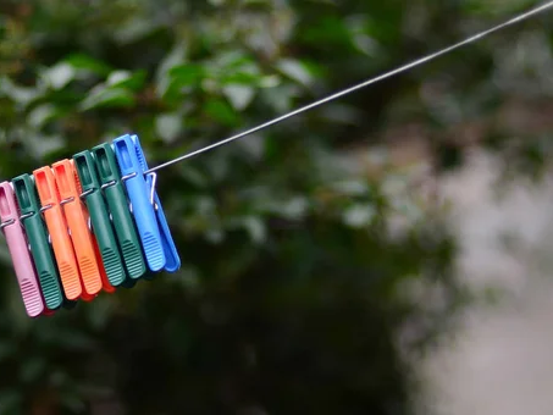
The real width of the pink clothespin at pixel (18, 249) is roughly 0.4 in.
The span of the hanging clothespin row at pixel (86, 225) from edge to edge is 3.3 in.
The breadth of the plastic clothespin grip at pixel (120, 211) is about 0.4 in.
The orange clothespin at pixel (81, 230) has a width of 0.4 in.
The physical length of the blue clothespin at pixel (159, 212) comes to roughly 2.9 in.
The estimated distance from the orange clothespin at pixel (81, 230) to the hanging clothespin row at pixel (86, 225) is 0.2 in.
